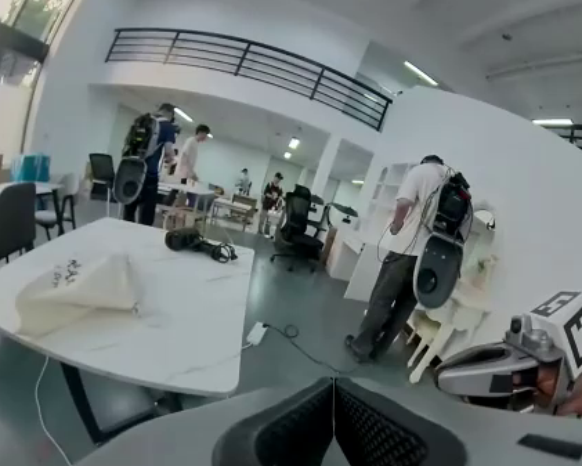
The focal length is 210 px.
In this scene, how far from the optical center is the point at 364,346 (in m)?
1.38

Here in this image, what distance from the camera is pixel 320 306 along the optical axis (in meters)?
2.13

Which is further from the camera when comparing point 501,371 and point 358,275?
point 358,275

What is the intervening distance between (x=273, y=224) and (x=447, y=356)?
3.93 metres

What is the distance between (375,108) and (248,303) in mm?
4704

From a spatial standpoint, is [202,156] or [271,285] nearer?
[271,285]

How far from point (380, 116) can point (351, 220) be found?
259.0cm

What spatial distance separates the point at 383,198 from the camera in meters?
2.92

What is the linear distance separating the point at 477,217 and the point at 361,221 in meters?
2.15

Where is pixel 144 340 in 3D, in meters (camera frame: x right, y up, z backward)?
(-0.276, -0.180, -0.321)

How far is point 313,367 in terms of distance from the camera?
4.107ft

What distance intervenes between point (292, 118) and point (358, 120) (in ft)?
4.46

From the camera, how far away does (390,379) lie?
1.23 metres

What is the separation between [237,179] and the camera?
589.0 centimetres

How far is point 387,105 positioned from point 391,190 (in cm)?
270.0

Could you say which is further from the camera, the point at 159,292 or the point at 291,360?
the point at 291,360

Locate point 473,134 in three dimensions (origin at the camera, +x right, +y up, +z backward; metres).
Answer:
(1.973, 1.242, -1.786)

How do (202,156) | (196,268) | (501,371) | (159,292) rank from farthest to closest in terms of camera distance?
(202,156)
(196,268)
(159,292)
(501,371)

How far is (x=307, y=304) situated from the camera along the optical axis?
2.10m

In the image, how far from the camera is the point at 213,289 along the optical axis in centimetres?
55.7

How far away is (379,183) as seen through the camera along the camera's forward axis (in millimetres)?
3113

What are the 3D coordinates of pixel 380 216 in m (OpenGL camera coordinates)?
(1.311, 0.279, -2.926)

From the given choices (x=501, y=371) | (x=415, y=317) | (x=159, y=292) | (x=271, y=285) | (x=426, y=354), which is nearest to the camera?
(x=501, y=371)
